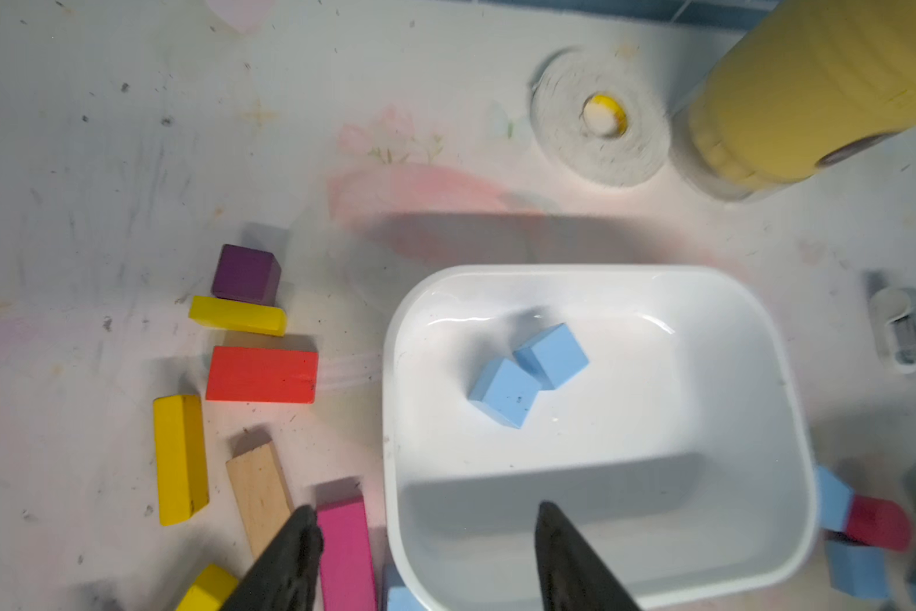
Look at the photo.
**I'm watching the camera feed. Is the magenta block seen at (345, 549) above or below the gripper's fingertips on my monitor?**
The magenta block seen at (345, 549) appears below the gripper's fingertips in the frame.

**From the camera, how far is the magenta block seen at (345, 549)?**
22.7 cm, roughly.

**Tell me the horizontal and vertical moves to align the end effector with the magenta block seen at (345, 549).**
Correction is 4.6 cm to the left and 14.1 cm down.

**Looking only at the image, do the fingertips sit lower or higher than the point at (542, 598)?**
The fingertips are higher in the image.

